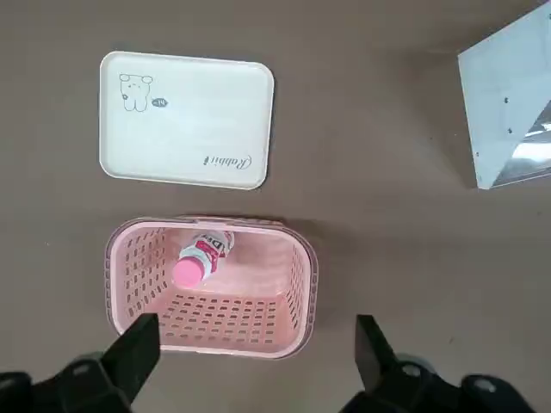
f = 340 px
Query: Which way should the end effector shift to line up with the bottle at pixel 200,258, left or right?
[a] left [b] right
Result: a
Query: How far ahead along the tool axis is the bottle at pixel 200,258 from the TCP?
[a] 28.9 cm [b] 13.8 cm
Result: a
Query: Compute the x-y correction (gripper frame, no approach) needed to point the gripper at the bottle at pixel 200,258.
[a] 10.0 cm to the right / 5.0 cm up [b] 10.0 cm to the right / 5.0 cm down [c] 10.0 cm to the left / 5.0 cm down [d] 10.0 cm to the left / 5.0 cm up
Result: c
